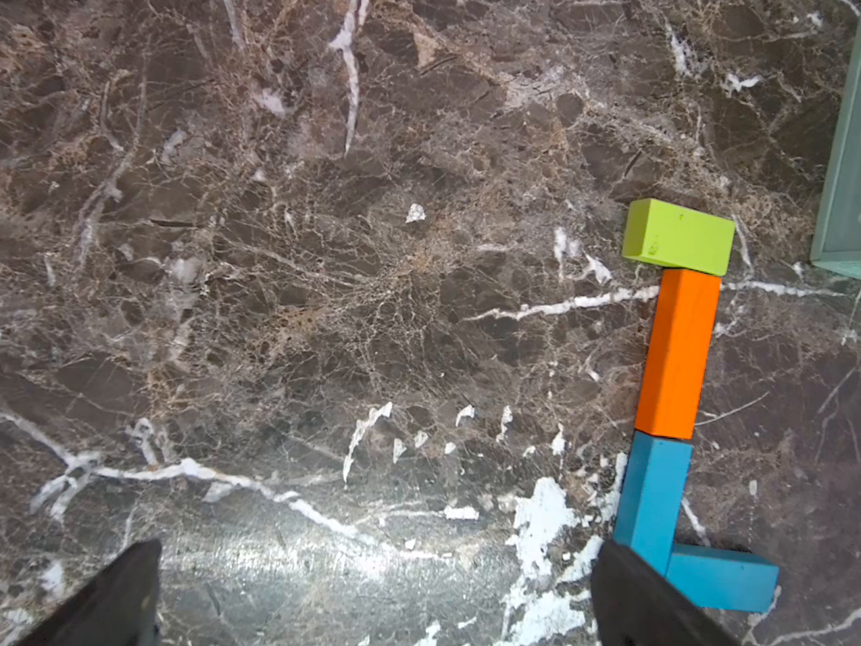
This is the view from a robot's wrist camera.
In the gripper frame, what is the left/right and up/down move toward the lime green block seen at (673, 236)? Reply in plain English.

Move 16.3 cm right and 1.1 cm up.

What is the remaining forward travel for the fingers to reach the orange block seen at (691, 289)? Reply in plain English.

17.2 cm along the approach axis.

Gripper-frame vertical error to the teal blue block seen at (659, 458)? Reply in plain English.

It's 9.8 cm down in the gripper's frame.

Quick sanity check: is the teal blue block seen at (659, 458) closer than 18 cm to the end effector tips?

Nope.

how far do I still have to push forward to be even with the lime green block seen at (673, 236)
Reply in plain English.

17.9 cm ahead.

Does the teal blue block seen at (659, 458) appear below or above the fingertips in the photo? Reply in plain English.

The teal blue block seen at (659, 458) appears above the fingertips in the photo.

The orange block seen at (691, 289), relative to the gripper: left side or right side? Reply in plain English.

Right, as far as I can tell.

